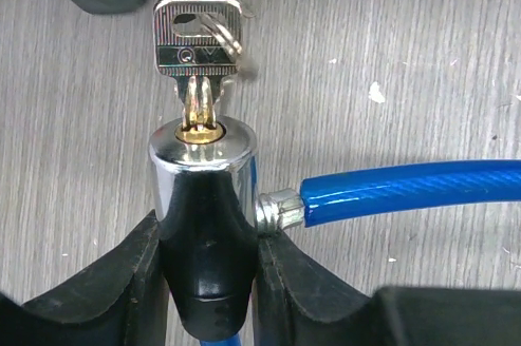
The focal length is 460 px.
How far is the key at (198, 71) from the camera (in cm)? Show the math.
Real size ~ 1.6 cm
Edges: (159, 71), (238, 71)
Size in pixels = 238 - 159 = 79 px
Depth = focal length * real size / size in pixels = 460 * 1.6 / 79 = 9.3 cm
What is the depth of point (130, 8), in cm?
8.1
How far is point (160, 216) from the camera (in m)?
0.110
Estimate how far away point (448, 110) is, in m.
0.217
